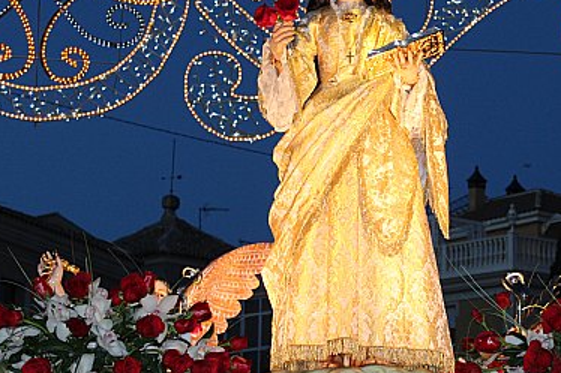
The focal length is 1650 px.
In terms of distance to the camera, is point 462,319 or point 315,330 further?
point 462,319

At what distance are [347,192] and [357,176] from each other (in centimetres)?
10

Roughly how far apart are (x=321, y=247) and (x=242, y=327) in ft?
45.7

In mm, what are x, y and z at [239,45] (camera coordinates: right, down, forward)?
(-253, -863, 10116)

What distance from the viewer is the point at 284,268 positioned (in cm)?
836

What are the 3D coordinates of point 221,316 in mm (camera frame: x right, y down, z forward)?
(-320, 706, 8978)

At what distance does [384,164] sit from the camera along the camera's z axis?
8.34 m

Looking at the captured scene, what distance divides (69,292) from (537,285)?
52.9 ft

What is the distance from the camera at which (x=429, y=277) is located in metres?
8.22

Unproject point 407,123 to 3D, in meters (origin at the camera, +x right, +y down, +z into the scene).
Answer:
(0.65, -0.32, 8.47)

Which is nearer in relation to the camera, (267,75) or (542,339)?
(542,339)

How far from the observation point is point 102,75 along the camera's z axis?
32.6 feet

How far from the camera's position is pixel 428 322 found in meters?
8.13

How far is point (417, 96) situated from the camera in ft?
27.7

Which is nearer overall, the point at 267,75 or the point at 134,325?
the point at 134,325

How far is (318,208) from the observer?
8.32m

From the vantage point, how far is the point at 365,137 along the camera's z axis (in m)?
8.37

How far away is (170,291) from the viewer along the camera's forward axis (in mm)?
6827

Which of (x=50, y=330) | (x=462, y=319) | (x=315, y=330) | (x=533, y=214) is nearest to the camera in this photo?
(x=50, y=330)

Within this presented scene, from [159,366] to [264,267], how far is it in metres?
2.34

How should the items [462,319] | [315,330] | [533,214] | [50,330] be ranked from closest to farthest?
[50,330] < [315,330] < [462,319] < [533,214]

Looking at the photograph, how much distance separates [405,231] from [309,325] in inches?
26.3

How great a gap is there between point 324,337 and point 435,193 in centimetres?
99
